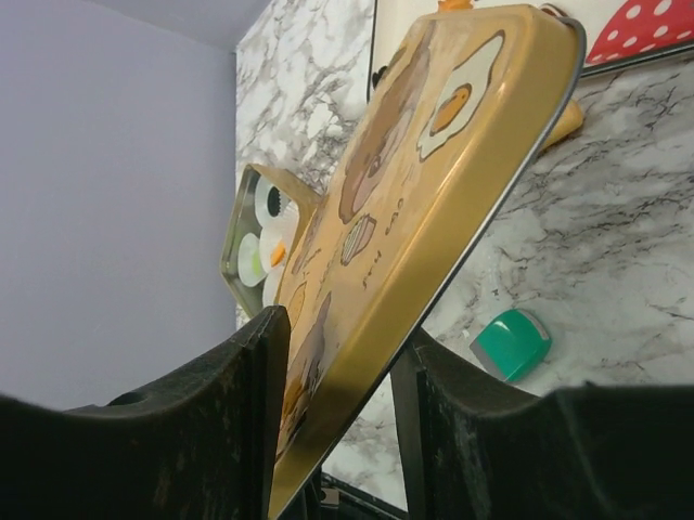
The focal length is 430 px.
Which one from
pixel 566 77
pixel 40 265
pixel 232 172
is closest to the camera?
pixel 566 77

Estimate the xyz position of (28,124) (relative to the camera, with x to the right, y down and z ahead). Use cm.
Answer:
(-48.1, -20.8, 62.7)

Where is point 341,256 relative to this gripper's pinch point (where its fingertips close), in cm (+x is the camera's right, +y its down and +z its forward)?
(0.2, -2.2, 0.8)

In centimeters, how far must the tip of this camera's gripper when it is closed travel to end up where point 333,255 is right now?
3.2

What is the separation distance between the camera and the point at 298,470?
13.0cm

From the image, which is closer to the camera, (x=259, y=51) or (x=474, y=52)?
(x=474, y=52)

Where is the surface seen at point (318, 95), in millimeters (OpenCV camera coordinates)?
(-43, -225, 570)

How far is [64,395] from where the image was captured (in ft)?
2.023

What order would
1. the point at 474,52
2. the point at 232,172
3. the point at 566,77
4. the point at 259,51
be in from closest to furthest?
the point at 566,77 < the point at 474,52 < the point at 259,51 < the point at 232,172

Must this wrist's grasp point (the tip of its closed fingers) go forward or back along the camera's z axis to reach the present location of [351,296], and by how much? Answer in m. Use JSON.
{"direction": "back", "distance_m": 0.029}

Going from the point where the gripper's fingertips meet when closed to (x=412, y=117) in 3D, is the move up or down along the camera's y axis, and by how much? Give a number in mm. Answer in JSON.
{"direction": "up", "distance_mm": 66}

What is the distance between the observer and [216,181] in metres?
0.796

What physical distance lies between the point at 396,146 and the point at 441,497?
10.7cm

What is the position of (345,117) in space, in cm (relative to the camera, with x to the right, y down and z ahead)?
(-0.6, -17.9, 52.1)

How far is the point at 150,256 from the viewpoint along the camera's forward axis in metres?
0.711

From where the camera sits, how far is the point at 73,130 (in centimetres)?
66.2

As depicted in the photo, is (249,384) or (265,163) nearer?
(249,384)

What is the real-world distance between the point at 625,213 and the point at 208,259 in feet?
2.171

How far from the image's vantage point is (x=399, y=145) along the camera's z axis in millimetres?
139

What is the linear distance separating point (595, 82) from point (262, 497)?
327mm

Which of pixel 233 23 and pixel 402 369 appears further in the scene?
pixel 233 23

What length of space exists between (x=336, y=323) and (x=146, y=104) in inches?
30.07

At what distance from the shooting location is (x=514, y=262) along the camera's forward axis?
13.26 inches

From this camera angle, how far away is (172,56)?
0.773m

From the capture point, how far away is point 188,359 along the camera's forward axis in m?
0.730

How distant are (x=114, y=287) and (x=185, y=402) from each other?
0.699 metres

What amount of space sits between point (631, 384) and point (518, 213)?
0.466ft
